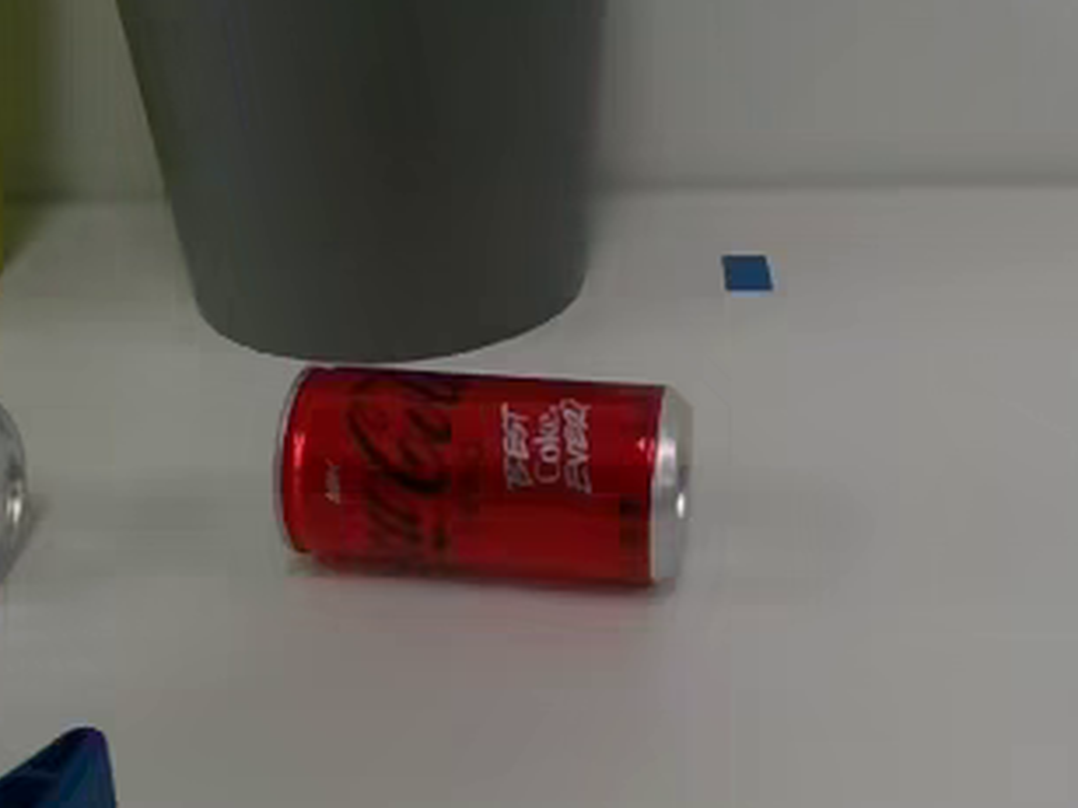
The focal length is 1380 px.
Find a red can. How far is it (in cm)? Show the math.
Location: (484, 477)
Opposite edges: (278, 467), (683, 490)
Apparent size = √((683 − 278)² + (490 − 467)²) = 406 px
Physical size ≈ 10.6 cm
Distance = focal length × physical size / apparent size = 1380 × 10.6 / 406 = 36.0 cm
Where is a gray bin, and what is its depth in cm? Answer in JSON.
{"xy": [358, 5], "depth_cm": 43.6}
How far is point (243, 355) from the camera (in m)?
0.507
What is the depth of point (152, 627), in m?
0.358
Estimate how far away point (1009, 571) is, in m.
0.379
